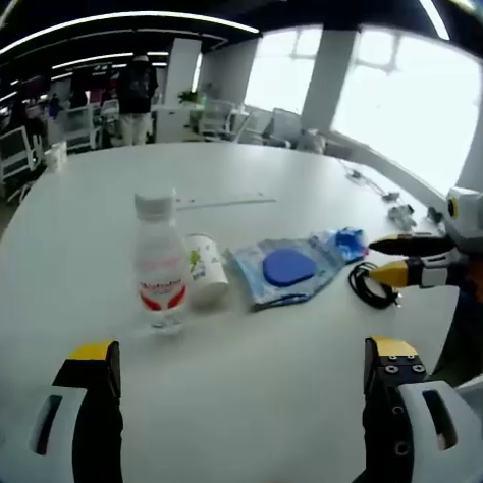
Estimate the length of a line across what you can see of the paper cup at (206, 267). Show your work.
True span: about 9.2 cm
Opposite edges: (205, 236), (209, 303)
Span in pixels = sqrt((209 - 205)^2 + (303 - 236)^2) = 67 px
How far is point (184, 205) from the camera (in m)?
0.48
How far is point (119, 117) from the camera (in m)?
1.93
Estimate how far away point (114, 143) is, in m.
2.32
